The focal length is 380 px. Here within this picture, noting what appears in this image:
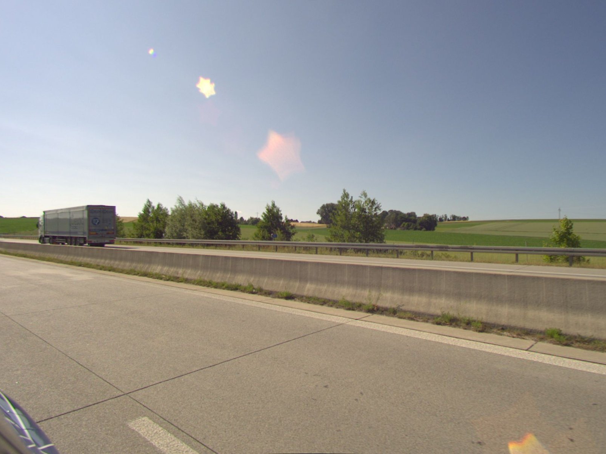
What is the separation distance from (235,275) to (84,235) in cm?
3278

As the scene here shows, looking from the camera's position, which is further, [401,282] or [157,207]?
[157,207]

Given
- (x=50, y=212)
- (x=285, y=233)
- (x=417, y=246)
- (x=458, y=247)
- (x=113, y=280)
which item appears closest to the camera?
(x=113, y=280)

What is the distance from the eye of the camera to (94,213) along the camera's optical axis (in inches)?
1382

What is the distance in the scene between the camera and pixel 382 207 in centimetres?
2852

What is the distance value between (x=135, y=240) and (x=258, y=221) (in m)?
24.0

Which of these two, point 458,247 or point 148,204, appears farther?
point 148,204

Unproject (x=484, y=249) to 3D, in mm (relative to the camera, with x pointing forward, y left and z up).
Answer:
(17541, -8578, -1054)

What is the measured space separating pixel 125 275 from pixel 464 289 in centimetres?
1146

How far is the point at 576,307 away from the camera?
4907 mm

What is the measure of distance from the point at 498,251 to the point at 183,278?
1379 cm

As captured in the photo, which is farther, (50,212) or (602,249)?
(50,212)

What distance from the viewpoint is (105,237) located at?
35.4m

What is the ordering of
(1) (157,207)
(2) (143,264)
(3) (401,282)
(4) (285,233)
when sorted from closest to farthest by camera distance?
1. (3) (401,282)
2. (2) (143,264)
3. (4) (285,233)
4. (1) (157,207)

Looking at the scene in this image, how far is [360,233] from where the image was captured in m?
27.7

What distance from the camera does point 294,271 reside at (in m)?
8.52

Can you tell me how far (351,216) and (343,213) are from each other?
895mm

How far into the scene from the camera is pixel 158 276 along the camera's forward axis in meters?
12.3

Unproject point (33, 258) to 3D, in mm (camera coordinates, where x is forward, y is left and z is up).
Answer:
(22275, 15488, -1766)

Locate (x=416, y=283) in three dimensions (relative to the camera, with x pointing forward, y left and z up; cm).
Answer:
(649, -196, -95)

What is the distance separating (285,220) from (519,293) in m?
31.0

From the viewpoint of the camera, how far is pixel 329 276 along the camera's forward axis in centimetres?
778

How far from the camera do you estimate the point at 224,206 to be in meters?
40.8
